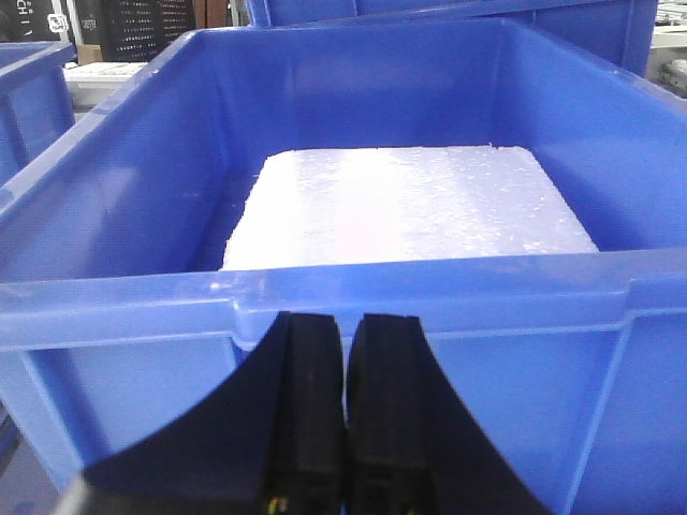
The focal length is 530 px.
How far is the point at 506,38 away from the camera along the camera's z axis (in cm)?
54.6

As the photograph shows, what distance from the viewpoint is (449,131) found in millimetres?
605

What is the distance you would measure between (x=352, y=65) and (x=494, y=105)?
0.162 meters

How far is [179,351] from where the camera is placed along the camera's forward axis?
174mm

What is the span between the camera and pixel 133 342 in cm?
15.9

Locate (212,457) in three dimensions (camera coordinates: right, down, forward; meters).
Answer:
(-0.016, 0.030, 0.070)

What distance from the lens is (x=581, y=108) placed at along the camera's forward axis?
1.277 feet

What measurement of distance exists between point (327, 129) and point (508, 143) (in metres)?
0.198

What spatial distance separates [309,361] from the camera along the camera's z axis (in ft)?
0.321

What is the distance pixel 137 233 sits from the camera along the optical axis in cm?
33.7

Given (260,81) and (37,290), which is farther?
(260,81)

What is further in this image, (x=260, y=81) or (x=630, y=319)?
(x=260, y=81)

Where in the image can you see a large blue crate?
(451, 365)

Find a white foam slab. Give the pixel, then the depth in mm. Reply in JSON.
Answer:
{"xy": [408, 203], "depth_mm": 400}

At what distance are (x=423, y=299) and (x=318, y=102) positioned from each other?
0.477 metres

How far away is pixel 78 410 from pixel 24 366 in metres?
0.026

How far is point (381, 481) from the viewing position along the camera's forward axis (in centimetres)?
7.6

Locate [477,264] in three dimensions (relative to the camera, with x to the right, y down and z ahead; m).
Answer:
(0.045, 0.010, 0.164)

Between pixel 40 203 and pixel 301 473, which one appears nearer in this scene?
pixel 301 473
